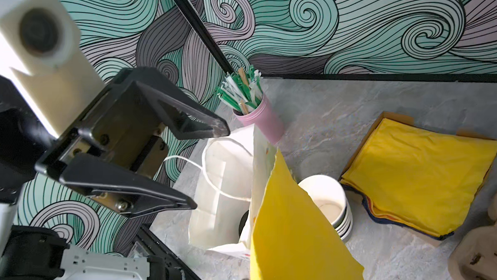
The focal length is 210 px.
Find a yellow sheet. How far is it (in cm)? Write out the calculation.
Position in the image: (419, 171)
Edges: (400, 222), (430, 132)
Apparent size = √((430 - 400)² + (222 - 132)²) = 95 px
Real size ≈ 20.0 cm
Depth = focal length · real size / apparent size = 210 · 20.0 / 95 = 44.2 cm
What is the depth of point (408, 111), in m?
0.532
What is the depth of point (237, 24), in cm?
75.8
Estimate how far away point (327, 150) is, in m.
0.601
